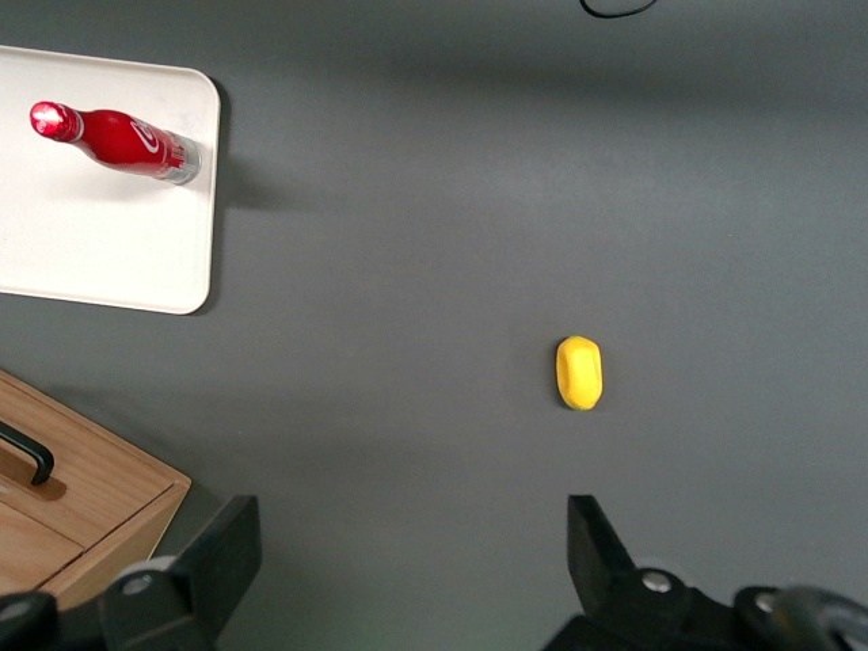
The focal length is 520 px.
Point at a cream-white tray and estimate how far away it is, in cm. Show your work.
Position in the image: (91, 233)
Edge pixels: (96, 302), (111, 60)
Span in pixels = √((111 − 96)² + (302 − 60)²) = 242 px
Physical span ≈ 26.7 cm
Distance from the camera = focal length × physical span / span in pixels = 520 × 26.7 / 242 = 57.4 cm
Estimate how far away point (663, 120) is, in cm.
56.0
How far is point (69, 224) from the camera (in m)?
0.587
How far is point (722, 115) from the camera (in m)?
0.558
